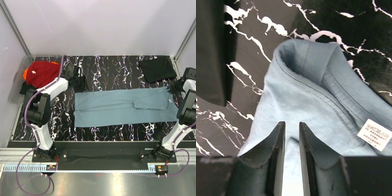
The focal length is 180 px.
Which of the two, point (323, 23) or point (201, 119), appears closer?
point (323, 23)

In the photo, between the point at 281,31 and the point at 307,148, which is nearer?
the point at 307,148

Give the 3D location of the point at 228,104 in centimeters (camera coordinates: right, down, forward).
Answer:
(-9.4, 1.0, 25.4)

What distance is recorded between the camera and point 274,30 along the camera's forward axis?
171mm

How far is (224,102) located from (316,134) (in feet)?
0.453

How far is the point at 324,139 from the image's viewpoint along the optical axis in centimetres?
18.6

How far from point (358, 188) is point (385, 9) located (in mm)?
135

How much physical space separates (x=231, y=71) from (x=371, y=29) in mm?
162

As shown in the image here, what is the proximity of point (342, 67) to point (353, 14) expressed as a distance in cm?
4.2

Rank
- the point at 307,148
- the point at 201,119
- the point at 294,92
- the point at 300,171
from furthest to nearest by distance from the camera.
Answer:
1. the point at 201,119
2. the point at 300,171
3. the point at 294,92
4. the point at 307,148

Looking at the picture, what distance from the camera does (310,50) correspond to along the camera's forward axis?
159mm

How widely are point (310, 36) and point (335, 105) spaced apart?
2.60 inches

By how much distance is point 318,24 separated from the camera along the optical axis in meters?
0.151

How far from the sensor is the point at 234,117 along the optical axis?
0.262 meters

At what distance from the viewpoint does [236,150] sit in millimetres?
302

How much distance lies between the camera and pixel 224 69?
21.7cm

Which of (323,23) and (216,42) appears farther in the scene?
(216,42)

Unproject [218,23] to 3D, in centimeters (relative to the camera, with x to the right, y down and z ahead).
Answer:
(-7.7, -7.6, 18.2)

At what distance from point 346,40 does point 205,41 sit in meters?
0.149

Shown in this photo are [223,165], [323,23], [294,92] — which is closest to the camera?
[223,165]

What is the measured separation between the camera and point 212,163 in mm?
33

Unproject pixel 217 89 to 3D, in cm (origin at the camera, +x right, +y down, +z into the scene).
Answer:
(-10.1, -1.1, 23.3)

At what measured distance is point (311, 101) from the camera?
0.562ft
